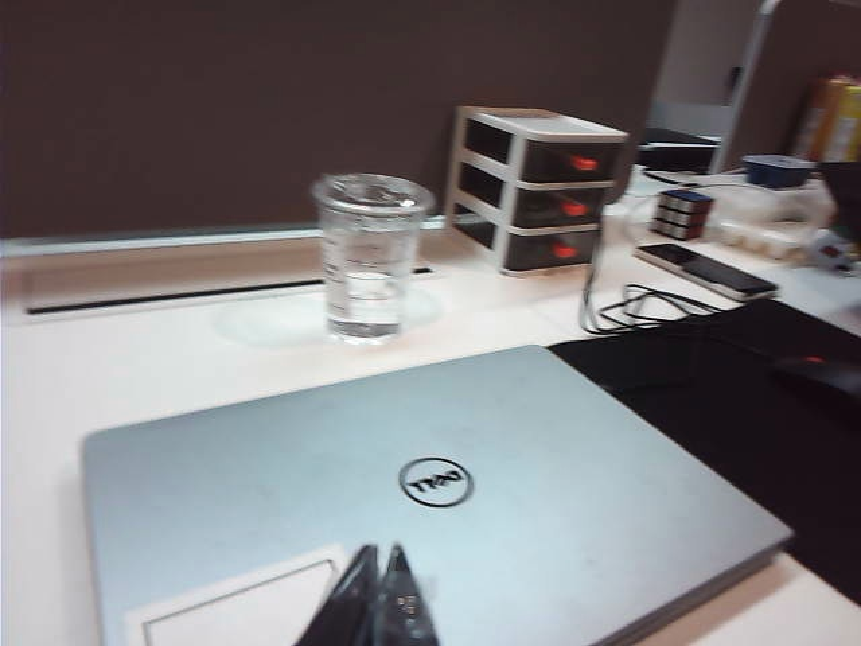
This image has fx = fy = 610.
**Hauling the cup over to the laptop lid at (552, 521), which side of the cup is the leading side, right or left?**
right

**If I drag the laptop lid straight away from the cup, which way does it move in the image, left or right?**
right

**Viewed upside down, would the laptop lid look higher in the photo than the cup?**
yes

